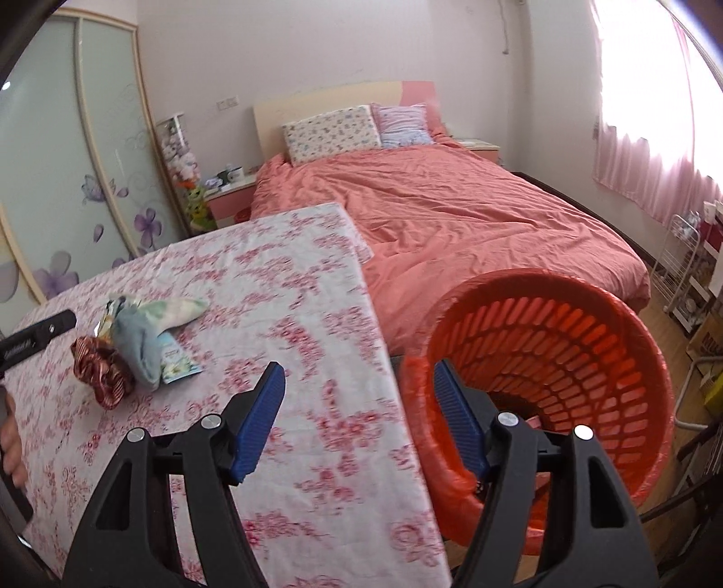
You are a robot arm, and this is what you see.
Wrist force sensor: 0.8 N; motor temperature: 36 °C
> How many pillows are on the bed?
There are two pillows on the bed.
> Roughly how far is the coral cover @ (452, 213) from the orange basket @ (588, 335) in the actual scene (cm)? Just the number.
79.2
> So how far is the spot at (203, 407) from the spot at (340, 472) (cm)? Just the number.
11.9
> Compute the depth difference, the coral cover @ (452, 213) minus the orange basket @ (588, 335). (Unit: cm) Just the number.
70.8
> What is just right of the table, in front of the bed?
It is an orange-red plastic basket.
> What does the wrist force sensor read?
The wrist force sensor reads 0.8 N.
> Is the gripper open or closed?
The gripper is open.
